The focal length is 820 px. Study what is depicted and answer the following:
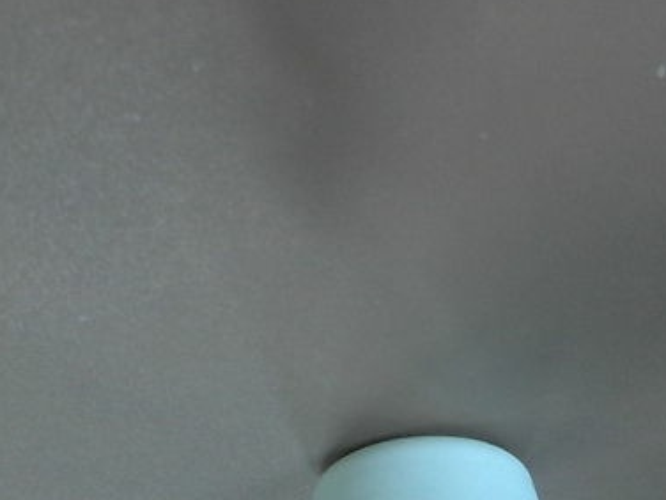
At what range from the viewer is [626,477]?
0.234 m

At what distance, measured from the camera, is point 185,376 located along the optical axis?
186mm

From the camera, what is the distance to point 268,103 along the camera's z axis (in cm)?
12.4

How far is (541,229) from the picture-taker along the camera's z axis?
5.84 inches

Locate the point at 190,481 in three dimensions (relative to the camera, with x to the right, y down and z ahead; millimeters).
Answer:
(-38, 61, 227)

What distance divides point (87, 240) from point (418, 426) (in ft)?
0.322

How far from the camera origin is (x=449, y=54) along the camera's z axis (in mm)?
117

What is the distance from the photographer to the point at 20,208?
0.142 metres

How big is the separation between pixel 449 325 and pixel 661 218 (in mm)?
49

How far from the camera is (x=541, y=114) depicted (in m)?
0.126

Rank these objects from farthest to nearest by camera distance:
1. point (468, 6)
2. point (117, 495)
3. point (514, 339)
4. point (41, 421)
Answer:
1. point (117, 495)
2. point (41, 421)
3. point (514, 339)
4. point (468, 6)

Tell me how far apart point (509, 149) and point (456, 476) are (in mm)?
98

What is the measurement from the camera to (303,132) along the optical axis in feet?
0.423

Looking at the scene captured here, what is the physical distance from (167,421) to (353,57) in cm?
11.6

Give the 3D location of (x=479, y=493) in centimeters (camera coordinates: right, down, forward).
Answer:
(3.5, 5.7, 19.7)

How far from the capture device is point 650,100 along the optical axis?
0.124m

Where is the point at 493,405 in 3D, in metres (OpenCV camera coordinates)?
(0.039, 0.037, 0.200)

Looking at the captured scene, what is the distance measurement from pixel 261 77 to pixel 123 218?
4.0cm

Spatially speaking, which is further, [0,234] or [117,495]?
[117,495]

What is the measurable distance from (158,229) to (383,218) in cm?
4.0

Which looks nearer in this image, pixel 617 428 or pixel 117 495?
pixel 617 428

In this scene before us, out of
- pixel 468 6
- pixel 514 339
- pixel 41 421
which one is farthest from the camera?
pixel 41 421

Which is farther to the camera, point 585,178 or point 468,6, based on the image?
point 585,178
